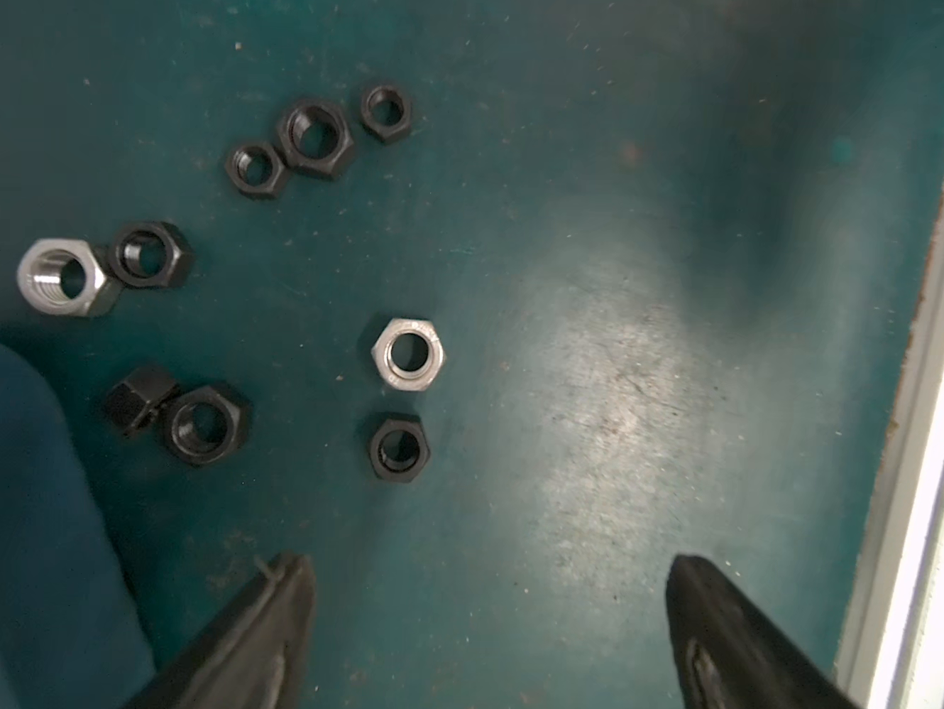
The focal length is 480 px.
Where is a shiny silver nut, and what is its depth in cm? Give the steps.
Pixel: (55, 257)
Endpoints: (67, 316), (71, 240)
Size in pixels = sqrt((71 - 67)**2 + (316 - 240)**2) = 76 px
Physical size ~ 2.3 cm
Depth = focal length * physical size / size in pixels = 480 * 2.3 / 76 = 14.5 cm
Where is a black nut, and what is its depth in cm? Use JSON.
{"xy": [188, 440], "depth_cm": 15.8}
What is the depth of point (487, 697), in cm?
18.5
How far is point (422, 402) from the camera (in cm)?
17.8
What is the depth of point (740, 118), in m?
0.19
